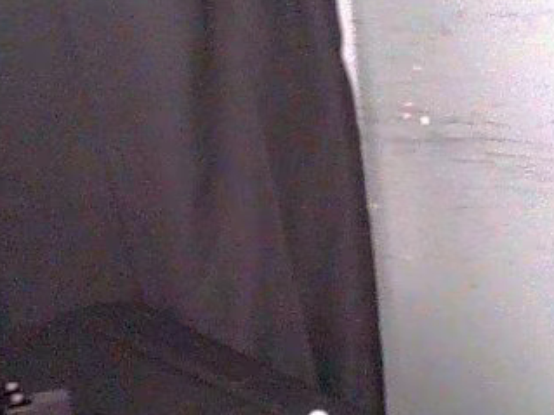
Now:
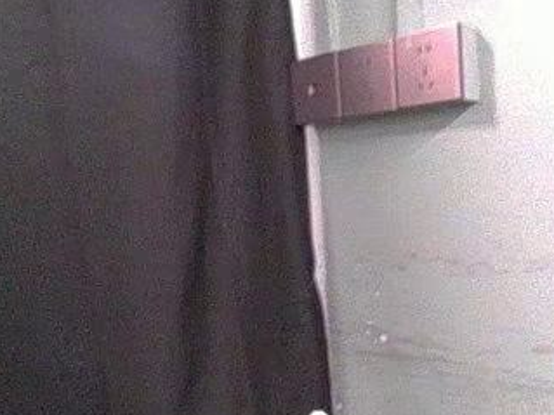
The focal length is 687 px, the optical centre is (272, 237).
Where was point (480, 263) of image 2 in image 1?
[543, 11]
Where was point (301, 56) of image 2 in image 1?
out of view
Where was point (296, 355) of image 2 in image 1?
[325, 148]
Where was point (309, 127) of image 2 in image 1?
out of view
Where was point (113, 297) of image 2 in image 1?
[110, 90]
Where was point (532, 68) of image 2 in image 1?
out of view
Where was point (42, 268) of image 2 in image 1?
[22, 57]
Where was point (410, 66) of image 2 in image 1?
out of view
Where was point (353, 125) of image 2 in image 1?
out of view
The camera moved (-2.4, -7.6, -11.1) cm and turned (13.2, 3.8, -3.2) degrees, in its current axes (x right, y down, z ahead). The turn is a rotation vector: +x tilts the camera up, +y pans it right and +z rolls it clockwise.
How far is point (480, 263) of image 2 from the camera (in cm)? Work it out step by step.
Same point in image 1: (543, 11)
Lens distortion: small
Corrected for the turn = (543, 11) rotated by (-13.2, -3.8, 3.2) degrees = (488, 193)
Disparity in y = 193 - 263 = -70 px
Pixels from centre = 193 - 237 = -44 px
Depth = (focal length * move down - pixels from centre * move ahead) / disparity = (687 * (-7.6) - (-44) * (-11.1)) / (-70) = (-5221.2 - 488.4) / (-70) = -5709.6 / (-70) = 81.6 cm
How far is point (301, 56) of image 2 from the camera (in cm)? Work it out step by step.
Same point in image 1: out of view, so can't triangulate
Estimated depth ~ 93.2 cm
